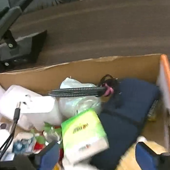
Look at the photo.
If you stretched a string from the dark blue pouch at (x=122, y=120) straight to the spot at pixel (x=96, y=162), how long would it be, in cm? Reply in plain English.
Measured point to point, the dark blue pouch at (x=122, y=120) and the spot at pixel (x=96, y=162) are 5.9 cm apart.
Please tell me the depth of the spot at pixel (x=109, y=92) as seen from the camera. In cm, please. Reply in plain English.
The range from the camera to the spot at pixel (x=109, y=92) is 24.9 cm.
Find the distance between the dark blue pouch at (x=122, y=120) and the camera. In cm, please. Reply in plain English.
The dark blue pouch at (x=122, y=120) has a depth from the camera of 21.4 cm.
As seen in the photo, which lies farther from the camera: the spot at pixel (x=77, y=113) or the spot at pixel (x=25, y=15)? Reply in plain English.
Given the spot at pixel (x=77, y=113) and the spot at pixel (x=25, y=15), the farther one from the lens is the spot at pixel (x=25, y=15).
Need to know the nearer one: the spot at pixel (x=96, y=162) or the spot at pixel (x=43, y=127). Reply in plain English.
Between the spot at pixel (x=43, y=127) and the spot at pixel (x=96, y=162), the nearer to the camera turns out to be the spot at pixel (x=96, y=162).
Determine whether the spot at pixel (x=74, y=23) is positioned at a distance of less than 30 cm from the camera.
No
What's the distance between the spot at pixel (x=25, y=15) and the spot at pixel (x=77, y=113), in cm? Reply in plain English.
The actual distance between the spot at pixel (x=25, y=15) and the spot at pixel (x=77, y=113) is close to 64.9 cm.
